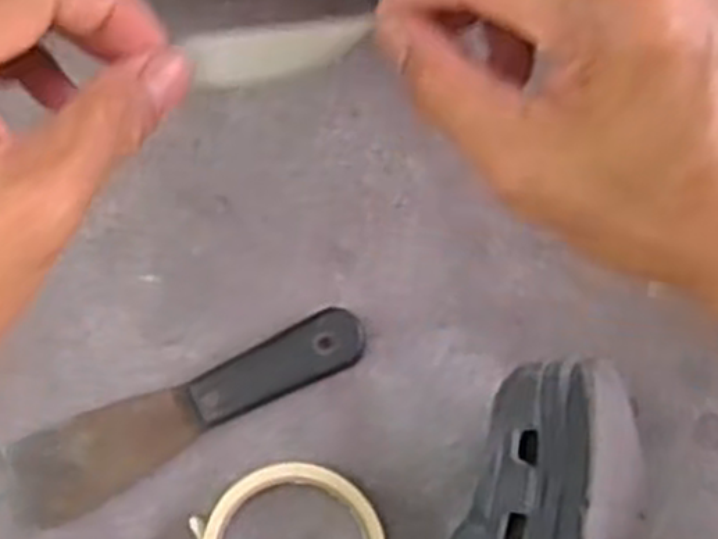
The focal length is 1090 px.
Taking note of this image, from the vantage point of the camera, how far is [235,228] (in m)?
0.59

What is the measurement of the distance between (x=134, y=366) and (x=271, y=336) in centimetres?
7.6

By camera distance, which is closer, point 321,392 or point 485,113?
point 485,113

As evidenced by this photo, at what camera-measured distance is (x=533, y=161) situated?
293 millimetres

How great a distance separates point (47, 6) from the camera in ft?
0.87

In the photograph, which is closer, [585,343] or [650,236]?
[650,236]

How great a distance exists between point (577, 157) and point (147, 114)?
113 millimetres

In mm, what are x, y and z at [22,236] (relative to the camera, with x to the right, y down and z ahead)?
(-85, -8, 270)

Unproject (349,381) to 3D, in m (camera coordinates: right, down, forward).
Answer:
(-0.006, 0.060, 0.588)

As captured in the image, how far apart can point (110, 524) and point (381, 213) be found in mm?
221

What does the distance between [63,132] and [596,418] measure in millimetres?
294

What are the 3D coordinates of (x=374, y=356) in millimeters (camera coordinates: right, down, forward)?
(8, 47, 592)

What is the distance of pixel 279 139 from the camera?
0.59 meters

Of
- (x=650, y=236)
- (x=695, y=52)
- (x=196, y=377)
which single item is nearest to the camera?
(x=695, y=52)

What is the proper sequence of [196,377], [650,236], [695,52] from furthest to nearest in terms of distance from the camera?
[196,377] > [650,236] > [695,52]

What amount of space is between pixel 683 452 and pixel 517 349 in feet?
0.33

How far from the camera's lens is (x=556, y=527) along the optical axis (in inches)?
18.99

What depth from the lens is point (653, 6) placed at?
26.0 cm

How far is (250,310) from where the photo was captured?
0.59 meters

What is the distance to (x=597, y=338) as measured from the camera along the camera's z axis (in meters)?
0.59

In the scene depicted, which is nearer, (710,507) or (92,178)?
(92,178)

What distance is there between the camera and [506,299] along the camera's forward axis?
595mm

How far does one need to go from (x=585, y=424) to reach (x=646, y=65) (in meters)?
0.25
